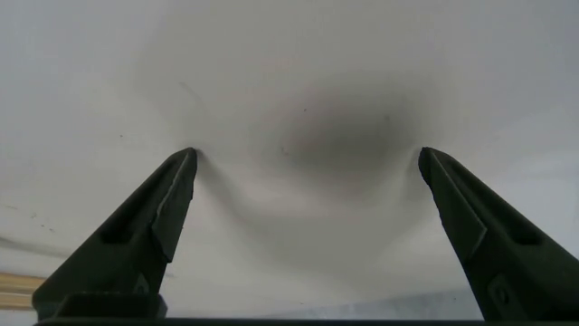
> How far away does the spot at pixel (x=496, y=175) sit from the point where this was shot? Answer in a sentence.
From where the picture was taken, the spot at pixel (x=496, y=175) is about 15.1 cm away.
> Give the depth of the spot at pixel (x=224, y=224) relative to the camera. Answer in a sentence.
The spot at pixel (x=224, y=224) appears at a camera distance of 18.4 cm.
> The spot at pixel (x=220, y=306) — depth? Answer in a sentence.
Measured from the camera, the spot at pixel (x=220, y=306) is 37.1 cm away.
